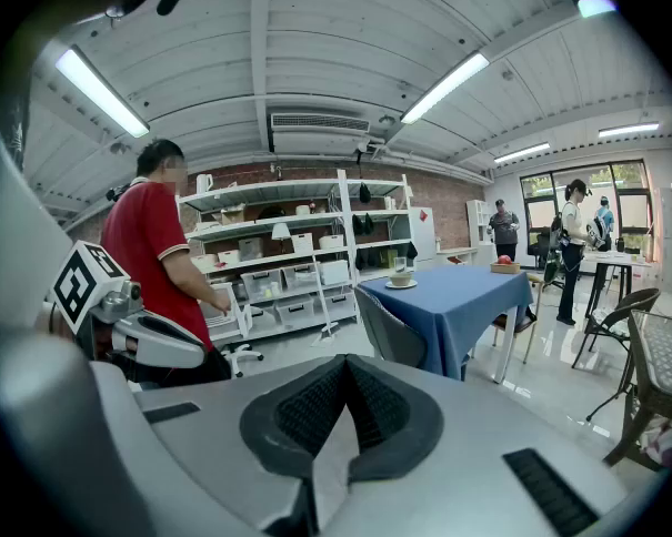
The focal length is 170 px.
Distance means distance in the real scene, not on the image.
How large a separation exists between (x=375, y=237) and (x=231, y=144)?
277.4cm

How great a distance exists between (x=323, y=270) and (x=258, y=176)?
1813mm

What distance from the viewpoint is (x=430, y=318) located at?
431 mm

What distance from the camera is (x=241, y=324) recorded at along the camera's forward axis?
133.0cm

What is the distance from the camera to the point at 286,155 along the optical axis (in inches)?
86.96

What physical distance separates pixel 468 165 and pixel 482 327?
4.946 meters

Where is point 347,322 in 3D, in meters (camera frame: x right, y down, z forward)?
(0.148, 0.736, 2.211)

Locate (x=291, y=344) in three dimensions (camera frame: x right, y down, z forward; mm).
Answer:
(-527, 885, 1830)

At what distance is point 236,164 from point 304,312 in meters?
2.438

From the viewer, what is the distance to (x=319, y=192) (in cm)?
227.5

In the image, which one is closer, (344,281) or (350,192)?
(344,281)

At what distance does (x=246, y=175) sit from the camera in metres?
2.233

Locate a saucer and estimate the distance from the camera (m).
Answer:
(393, 286), 0.753 m

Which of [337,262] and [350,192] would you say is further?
[350,192]

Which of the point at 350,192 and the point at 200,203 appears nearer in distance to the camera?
the point at 200,203

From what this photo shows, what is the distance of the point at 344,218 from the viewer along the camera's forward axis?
77.95 inches

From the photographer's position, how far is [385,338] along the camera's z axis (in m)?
0.568

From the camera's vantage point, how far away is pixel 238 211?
5.552ft
